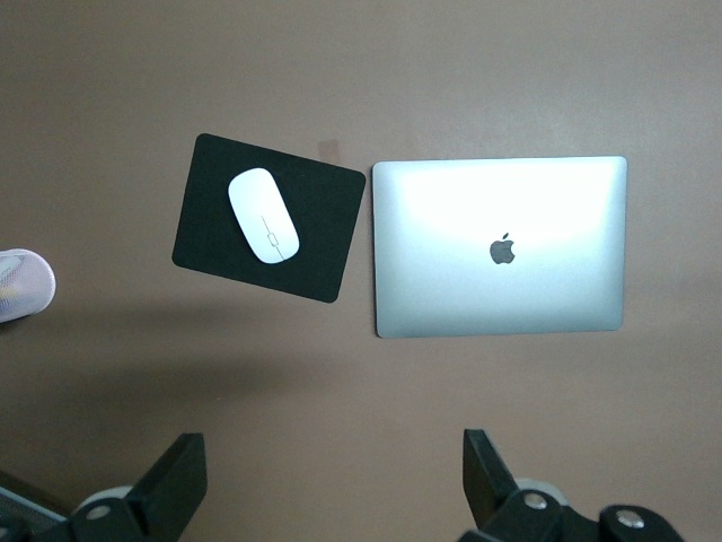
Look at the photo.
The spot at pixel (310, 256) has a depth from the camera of 52.9 cm.
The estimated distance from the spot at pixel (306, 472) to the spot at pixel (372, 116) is 44.9 cm.
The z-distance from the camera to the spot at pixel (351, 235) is 52.6 cm.
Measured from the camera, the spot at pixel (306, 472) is 55.9 cm away.
